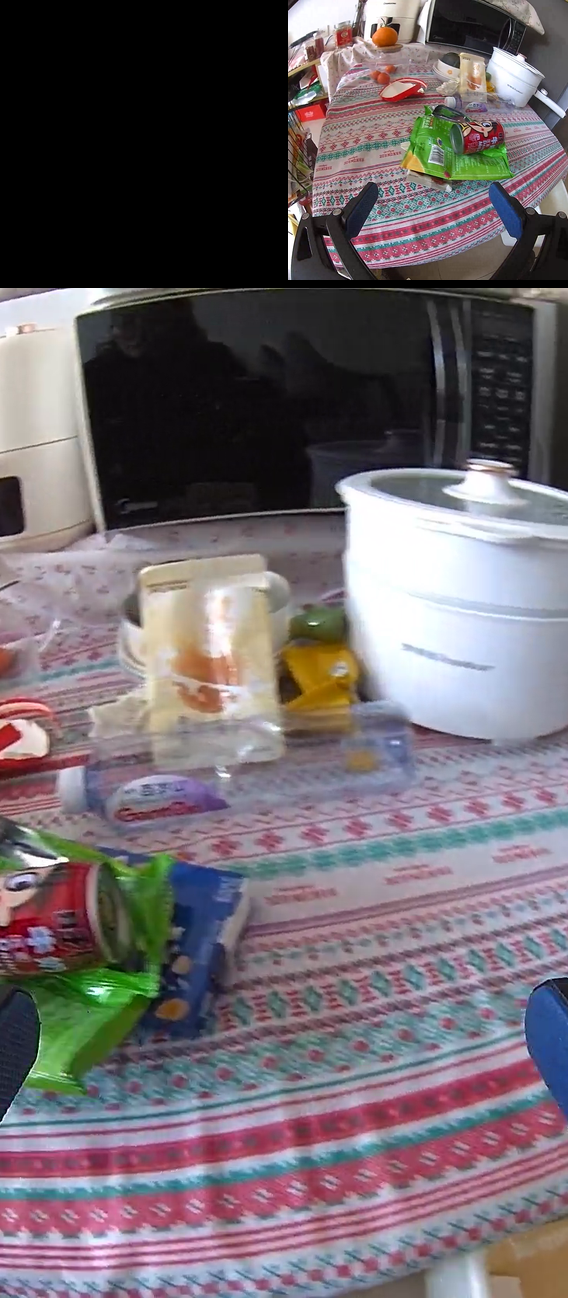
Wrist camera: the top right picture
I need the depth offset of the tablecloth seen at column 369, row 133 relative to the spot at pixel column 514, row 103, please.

-147 mm

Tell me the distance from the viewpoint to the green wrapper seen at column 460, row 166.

203 mm

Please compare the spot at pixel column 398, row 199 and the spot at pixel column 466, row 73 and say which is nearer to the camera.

the spot at pixel column 398, row 199

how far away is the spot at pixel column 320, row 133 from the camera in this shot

246 mm

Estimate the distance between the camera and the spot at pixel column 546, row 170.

254 mm

